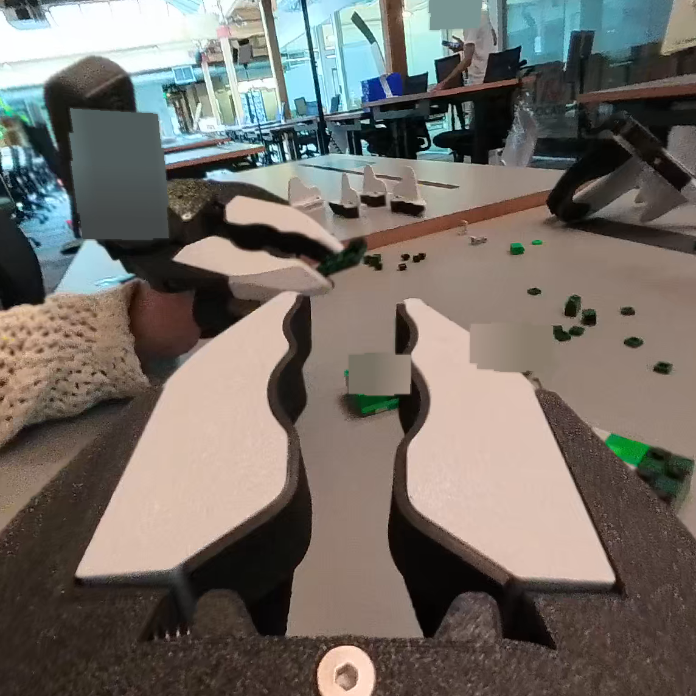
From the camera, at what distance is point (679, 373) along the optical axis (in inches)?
10.98

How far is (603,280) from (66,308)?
0.41 m

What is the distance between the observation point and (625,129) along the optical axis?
1.646ft

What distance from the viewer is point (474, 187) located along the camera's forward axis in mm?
778

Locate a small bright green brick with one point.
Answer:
[371, 403]

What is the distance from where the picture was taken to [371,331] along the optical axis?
0.39 m

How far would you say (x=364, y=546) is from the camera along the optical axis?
20.5 centimetres

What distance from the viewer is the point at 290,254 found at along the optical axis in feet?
0.96

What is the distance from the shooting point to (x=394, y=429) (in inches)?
10.74

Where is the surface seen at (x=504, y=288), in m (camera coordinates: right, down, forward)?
(0.137, -0.053, 0.430)

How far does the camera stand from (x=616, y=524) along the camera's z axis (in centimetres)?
6.9

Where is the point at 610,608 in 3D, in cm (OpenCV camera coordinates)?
(3.2, 3.1, 6.0)
